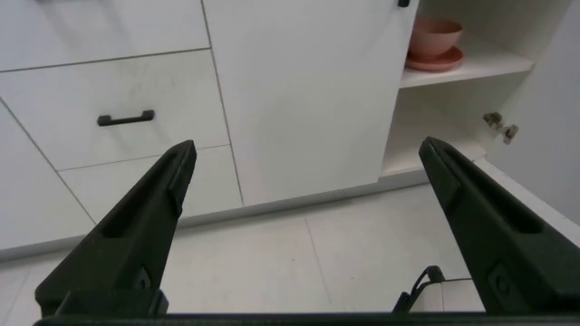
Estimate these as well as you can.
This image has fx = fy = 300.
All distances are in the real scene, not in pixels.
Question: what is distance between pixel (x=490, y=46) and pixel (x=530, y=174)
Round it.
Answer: 0.36 metres

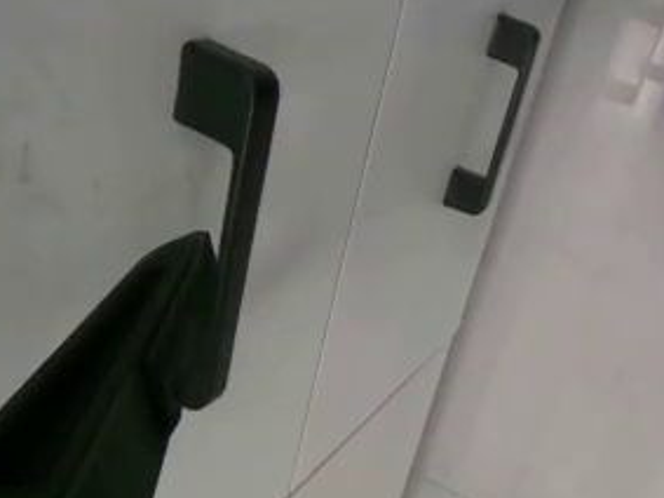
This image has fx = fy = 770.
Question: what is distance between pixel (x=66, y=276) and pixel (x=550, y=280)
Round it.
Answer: 0.49 metres

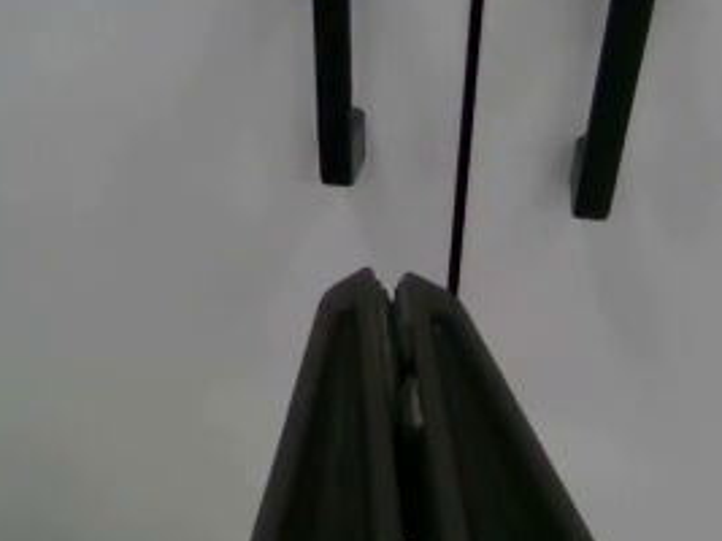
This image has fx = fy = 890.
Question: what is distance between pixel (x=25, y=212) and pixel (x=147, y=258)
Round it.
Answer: 0.05 metres

